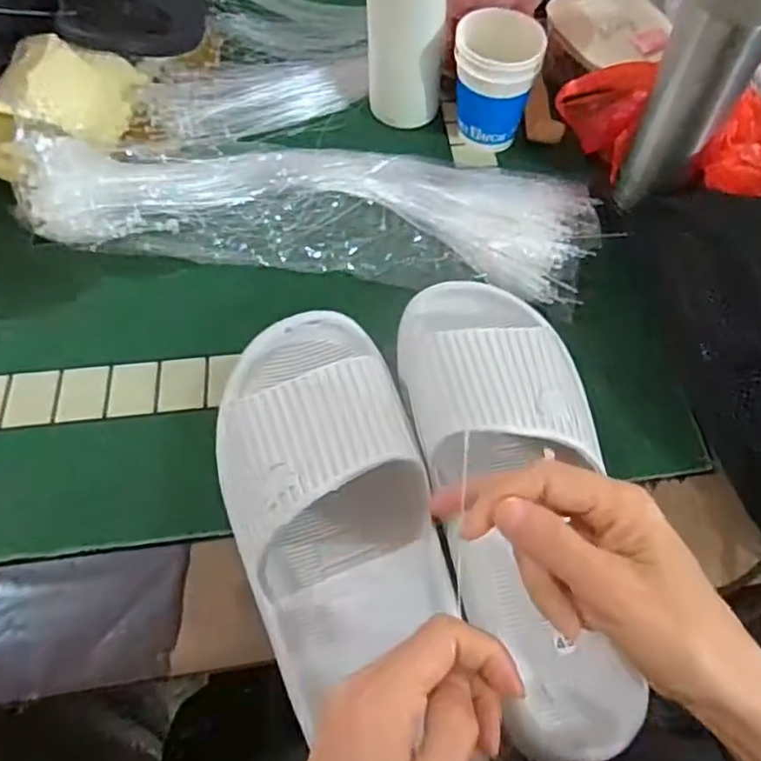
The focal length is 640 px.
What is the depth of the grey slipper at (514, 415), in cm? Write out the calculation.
Opposite edges: (464, 280), (598, 760)
Actual size parallel to the image plane ~ 29.0 cm
Apparent size = sqrt((598 - 464)**2 + (760 - 280)**2) = 498 px
Depth = focal length * actual size / apparent size = 640 * 29.0 / 498 = 37.3 cm
